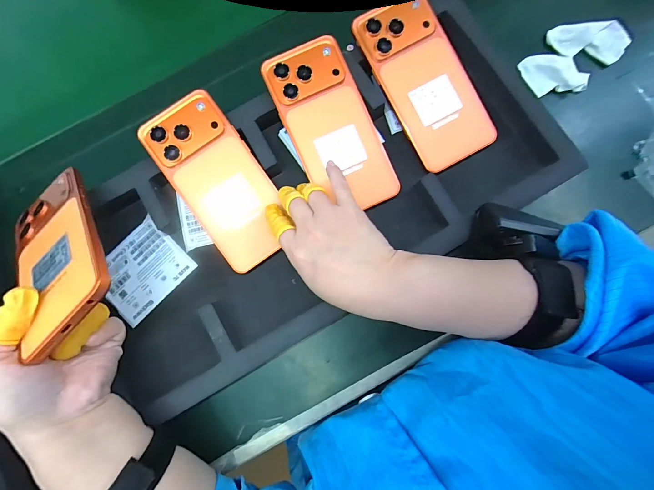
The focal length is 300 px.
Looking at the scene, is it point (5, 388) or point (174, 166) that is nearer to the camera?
point (5, 388)

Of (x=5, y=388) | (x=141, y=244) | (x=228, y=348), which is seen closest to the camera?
(x=5, y=388)

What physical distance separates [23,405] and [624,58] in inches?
22.35

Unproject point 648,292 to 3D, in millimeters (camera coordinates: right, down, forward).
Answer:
(178, 26, 165)

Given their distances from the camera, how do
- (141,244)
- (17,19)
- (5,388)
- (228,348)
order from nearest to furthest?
(5,388) → (228,348) → (141,244) → (17,19)

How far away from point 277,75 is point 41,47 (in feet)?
1.968

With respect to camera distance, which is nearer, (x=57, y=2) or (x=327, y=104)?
(x=327, y=104)

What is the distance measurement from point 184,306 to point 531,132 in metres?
0.362

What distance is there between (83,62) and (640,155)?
911mm

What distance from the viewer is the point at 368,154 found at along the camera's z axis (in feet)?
0.918

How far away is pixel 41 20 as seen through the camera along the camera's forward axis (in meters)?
0.539

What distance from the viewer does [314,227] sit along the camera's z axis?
22.1 cm

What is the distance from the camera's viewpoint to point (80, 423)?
0.200m

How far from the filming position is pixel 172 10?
674 mm

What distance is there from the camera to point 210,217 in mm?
276

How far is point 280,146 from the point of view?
30.3 cm

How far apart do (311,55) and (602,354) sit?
311 mm

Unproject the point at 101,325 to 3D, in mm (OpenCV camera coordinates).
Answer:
(-177, 63, 235)

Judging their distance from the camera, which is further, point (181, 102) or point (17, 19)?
point (17, 19)

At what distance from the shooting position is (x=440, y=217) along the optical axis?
267 millimetres

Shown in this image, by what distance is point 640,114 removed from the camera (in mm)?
301

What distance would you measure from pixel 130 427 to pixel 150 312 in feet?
0.332

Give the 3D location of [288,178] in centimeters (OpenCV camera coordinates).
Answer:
(-3.9, -6.7, 29.9)
